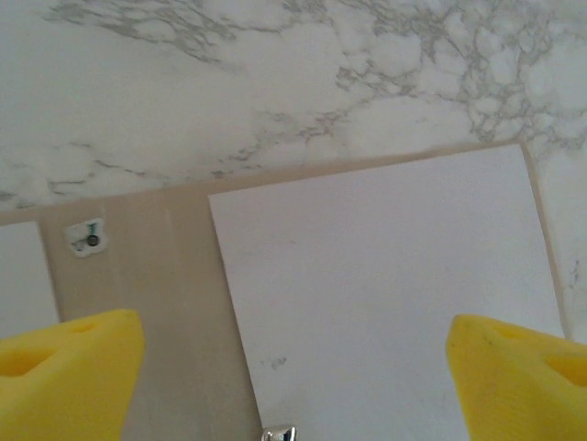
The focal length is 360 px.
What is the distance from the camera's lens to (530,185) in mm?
239

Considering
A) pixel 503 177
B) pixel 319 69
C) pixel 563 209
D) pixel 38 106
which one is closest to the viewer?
pixel 38 106

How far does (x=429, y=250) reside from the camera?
0.625ft

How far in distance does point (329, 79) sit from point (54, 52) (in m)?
0.111

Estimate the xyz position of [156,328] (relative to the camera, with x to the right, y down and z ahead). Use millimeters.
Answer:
(-48, 39, 127)

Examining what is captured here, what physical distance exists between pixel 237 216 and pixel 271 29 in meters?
0.085

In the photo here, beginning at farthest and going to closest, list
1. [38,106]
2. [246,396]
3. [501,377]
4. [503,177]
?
[503,177], [246,396], [38,106], [501,377]

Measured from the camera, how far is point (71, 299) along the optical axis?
4.55 inches

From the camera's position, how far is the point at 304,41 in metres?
0.167

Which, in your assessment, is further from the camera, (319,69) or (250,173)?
(319,69)

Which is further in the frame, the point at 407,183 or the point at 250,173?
the point at 407,183

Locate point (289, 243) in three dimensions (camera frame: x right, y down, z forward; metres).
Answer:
(-0.001, 0.011, 0.153)

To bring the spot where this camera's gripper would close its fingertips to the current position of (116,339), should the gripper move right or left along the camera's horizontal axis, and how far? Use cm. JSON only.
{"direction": "left", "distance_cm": 4.1}

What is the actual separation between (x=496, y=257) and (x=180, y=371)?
7.43 inches

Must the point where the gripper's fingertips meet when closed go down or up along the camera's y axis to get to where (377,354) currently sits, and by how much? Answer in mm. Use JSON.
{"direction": "down", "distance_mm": 34}

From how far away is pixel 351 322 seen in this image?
0.164 meters

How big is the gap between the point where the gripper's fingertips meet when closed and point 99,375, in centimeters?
4.6

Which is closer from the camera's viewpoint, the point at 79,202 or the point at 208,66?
the point at 79,202

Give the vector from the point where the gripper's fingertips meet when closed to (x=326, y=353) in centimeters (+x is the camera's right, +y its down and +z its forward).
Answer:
(1.4, 2.9, 6.2)

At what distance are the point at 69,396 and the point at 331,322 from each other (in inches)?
4.38

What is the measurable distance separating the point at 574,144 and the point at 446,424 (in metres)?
0.227

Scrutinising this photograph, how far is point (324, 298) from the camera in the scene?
0.159 m

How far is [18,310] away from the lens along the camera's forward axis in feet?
0.359

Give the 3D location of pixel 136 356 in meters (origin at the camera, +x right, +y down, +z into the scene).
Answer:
(-0.040, 0.035, 0.092)

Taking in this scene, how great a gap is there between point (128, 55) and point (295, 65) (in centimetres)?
7.0

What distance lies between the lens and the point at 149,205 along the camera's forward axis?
129 millimetres

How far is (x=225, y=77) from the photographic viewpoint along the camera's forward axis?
14.7cm
